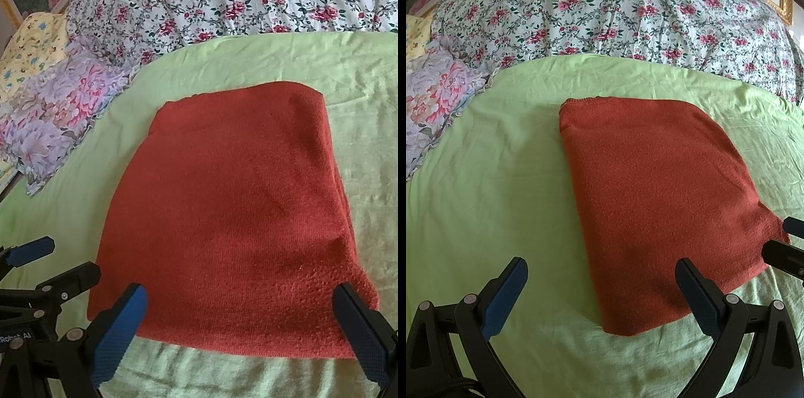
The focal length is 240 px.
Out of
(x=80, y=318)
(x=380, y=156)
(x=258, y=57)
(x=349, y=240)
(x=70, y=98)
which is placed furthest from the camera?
(x=70, y=98)

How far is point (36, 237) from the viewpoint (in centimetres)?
38.3

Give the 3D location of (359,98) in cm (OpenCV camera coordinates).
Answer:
(20.0, -13.8, 23.8)

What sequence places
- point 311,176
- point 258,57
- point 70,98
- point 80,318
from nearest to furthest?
1. point 311,176
2. point 80,318
3. point 258,57
4. point 70,98

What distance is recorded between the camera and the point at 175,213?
0.659ft

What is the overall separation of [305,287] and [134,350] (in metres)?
0.16

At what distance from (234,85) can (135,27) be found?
0.35 metres

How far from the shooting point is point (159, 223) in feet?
0.67

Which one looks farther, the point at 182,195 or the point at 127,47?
the point at 127,47

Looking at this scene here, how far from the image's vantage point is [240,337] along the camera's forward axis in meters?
0.13

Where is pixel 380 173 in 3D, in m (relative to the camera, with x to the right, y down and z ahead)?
(0.168, -0.028, 0.175)

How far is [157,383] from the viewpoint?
150 millimetres

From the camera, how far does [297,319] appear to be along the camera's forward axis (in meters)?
0.12

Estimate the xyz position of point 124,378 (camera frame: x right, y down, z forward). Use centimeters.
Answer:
(-7.6, 15.6, 16.2)

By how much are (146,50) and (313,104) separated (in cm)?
50.2

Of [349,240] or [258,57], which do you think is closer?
[349,240]

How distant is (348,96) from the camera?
9.72 inches

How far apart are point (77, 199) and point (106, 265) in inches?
8.52

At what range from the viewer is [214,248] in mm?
168

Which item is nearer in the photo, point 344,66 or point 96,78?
point 344,66

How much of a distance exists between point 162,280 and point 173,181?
3.70 inches

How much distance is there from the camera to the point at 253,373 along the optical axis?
131mm

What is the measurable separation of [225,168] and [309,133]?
7.9 cm
